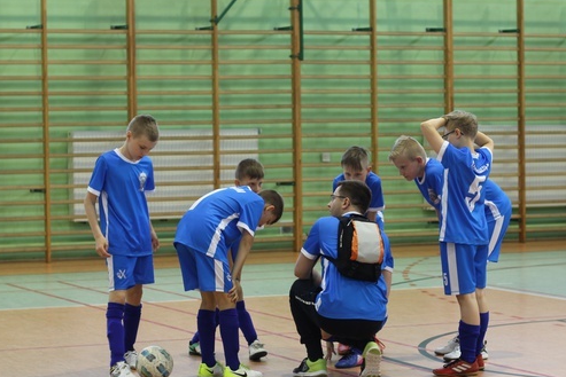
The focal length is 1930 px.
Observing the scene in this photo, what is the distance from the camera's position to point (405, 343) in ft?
38.3

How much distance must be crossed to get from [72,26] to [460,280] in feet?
40.3

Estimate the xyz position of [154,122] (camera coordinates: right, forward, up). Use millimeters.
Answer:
(-666, 9992, 345)

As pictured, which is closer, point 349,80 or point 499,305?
point 499,305

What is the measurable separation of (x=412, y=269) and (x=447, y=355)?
8775 mm

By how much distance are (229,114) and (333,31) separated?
5.69 feet

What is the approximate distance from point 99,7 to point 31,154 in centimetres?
198

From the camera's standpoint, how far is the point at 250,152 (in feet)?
74.5

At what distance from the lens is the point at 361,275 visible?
9652 mm

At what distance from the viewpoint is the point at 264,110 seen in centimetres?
2311

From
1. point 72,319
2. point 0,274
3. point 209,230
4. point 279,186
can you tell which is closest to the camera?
point 209,230

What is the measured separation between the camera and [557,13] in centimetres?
2517

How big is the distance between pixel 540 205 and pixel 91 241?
628cm

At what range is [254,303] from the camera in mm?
14900

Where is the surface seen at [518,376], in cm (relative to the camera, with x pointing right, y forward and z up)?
(121, 984, -96)

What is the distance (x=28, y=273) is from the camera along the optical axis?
19258 mm

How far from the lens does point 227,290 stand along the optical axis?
9.60 m

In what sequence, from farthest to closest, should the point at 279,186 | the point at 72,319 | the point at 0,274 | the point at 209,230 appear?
the point at 279,186 → the point at 0,274 → the point at 72,319 → the point at 209,230

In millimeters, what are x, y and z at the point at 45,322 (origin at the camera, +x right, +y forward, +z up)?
(-1647, 13359, -931)

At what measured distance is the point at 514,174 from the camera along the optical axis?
24179mm

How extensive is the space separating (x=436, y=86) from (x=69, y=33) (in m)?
5.04

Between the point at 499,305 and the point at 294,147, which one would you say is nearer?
the point at 499,305

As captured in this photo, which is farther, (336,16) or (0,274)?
(336,16)
